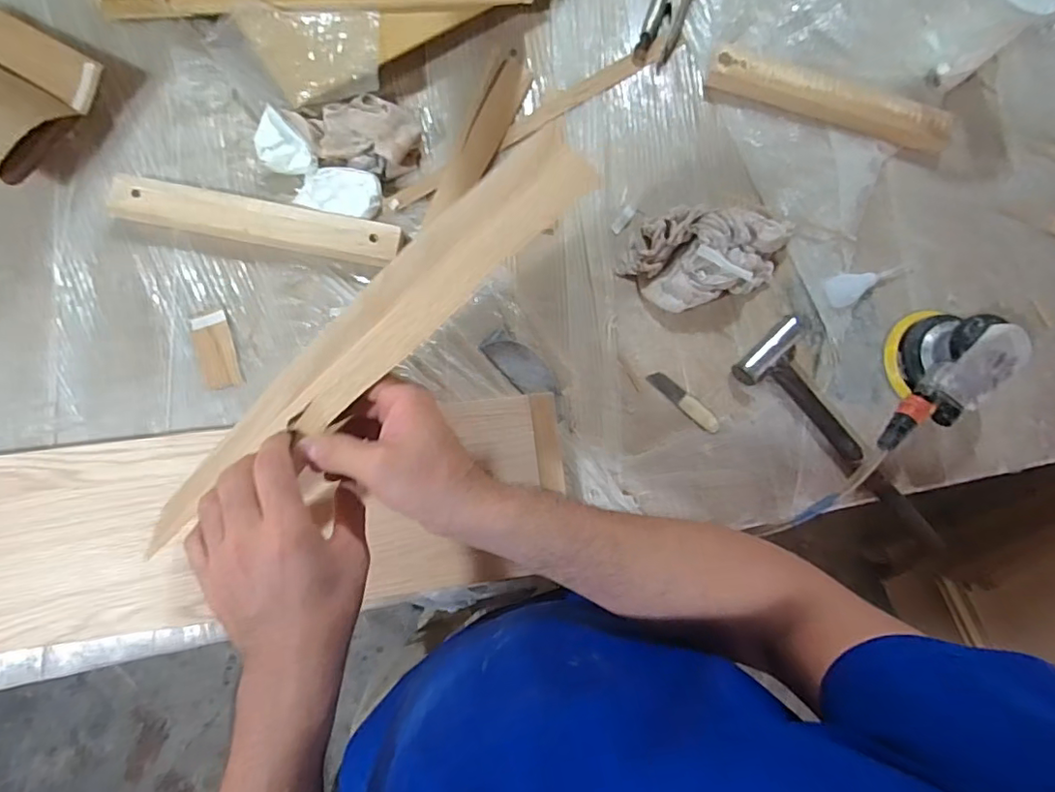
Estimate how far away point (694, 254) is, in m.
0.572
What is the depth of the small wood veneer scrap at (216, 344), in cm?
56.7
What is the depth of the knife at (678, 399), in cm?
60.1
